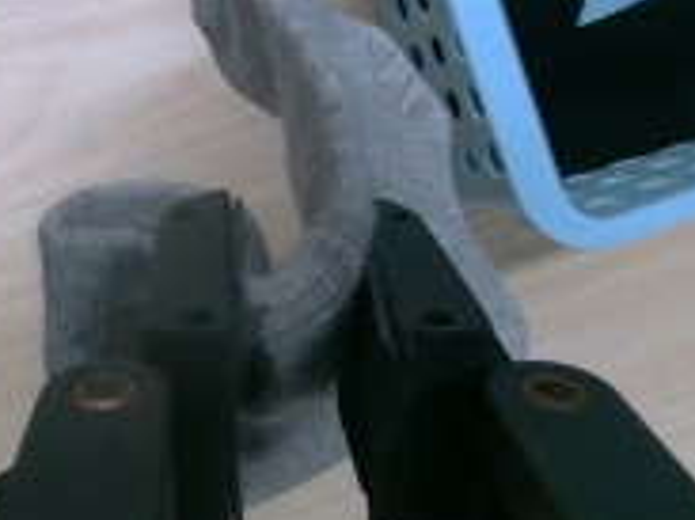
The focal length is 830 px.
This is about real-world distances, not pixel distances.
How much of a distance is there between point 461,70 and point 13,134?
0.412 ft

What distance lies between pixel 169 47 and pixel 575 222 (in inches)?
4.91

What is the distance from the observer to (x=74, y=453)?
6.2 centimetres

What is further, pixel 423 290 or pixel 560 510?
pixel 423 290

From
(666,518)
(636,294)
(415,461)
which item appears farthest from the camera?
(636,294)

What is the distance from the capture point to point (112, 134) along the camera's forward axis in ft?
0.769

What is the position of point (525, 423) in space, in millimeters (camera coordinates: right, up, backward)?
(14, -13, -71)

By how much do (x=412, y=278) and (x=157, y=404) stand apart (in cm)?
3.2

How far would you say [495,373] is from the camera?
0.077 meters

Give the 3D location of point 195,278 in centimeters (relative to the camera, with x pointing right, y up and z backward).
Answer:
(-1.6, -0.2, -8.5)

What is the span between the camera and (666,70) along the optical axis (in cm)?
27.7

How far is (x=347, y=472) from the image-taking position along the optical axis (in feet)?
0.884

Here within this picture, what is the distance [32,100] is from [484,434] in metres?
0.192

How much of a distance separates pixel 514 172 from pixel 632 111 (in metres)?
0.098

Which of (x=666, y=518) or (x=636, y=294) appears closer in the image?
(x=666, y=518)

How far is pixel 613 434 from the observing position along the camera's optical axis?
70mm

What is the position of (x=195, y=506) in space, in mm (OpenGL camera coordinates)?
(-15, -24, -79)

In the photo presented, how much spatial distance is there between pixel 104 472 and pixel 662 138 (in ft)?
0.745

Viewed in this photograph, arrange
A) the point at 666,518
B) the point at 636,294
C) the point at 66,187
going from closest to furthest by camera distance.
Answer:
the point at 666,518, the point at 66,187, the point at 636,294

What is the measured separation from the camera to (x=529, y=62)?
264 millimetres

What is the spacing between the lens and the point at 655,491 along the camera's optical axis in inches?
2.51

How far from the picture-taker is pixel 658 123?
0.852ft

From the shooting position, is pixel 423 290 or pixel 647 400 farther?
pixel 647 400
